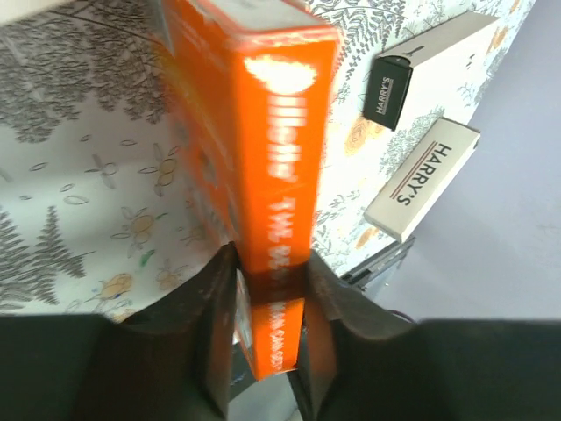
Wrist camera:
### I'd like the real length of the box @ (427, 171), please.
A: 171 mm B: 314 mm
A

### Do you know how wide the box @ (427, 171) is?
A: 13 mm B: 59 mm C: 28 mm
B

